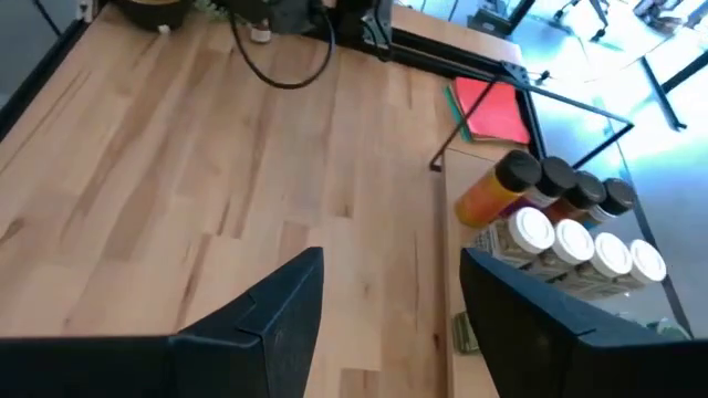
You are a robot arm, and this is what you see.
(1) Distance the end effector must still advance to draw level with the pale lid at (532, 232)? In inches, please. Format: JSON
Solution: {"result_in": 8.7}
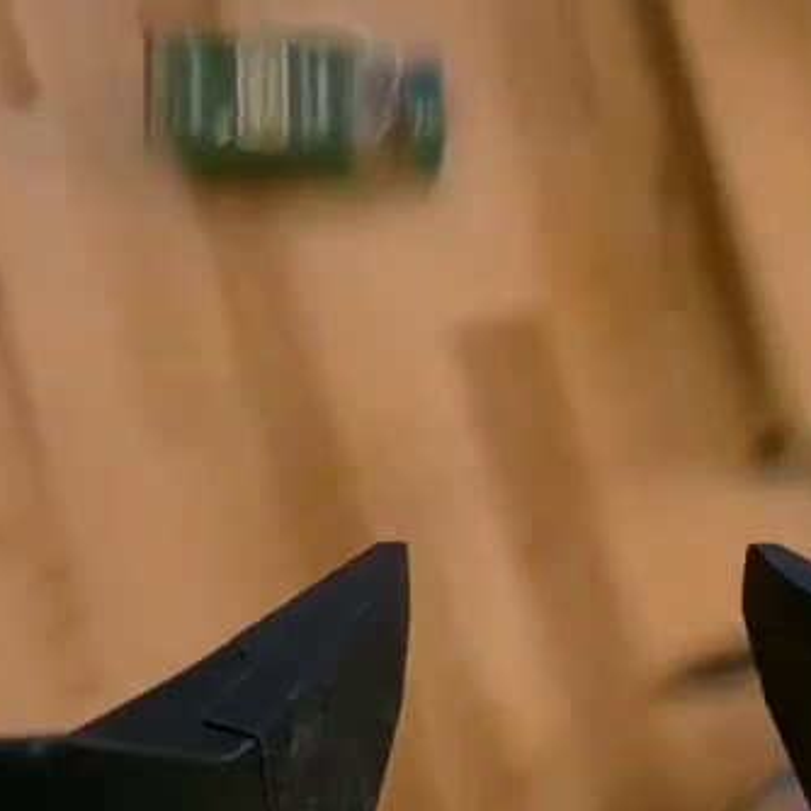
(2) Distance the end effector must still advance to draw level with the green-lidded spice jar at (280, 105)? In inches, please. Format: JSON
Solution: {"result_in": 8.3}
